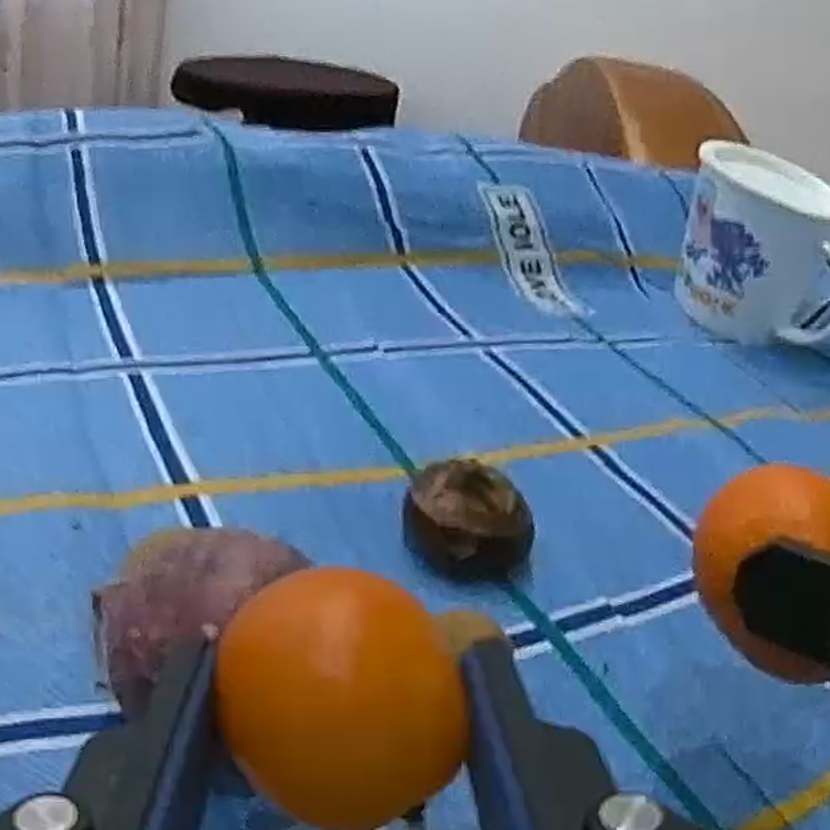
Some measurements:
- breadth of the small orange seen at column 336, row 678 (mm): 33
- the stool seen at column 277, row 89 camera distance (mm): 1884
